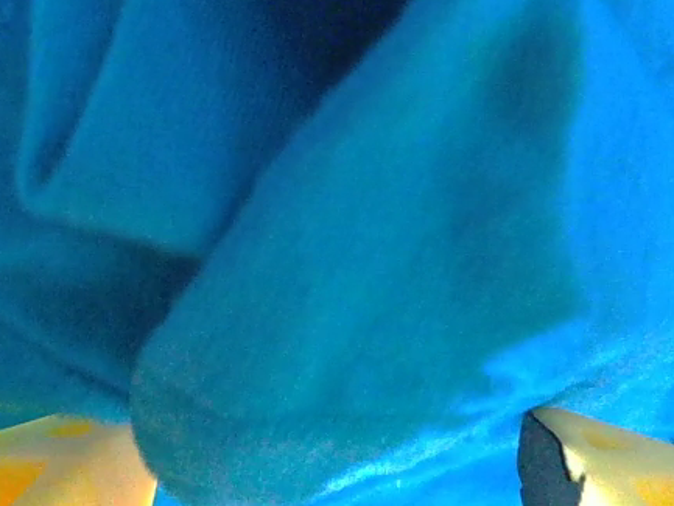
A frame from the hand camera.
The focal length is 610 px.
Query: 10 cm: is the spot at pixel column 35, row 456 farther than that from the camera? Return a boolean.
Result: False
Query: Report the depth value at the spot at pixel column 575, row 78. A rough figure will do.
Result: It's roughly 8 cm from the lens.
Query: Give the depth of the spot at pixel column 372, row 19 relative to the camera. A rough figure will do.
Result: Approximately 8 cm.
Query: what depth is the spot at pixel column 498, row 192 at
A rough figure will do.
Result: The depth is 9 cm.
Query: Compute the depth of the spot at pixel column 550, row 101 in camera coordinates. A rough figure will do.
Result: Approximately 8 cm.
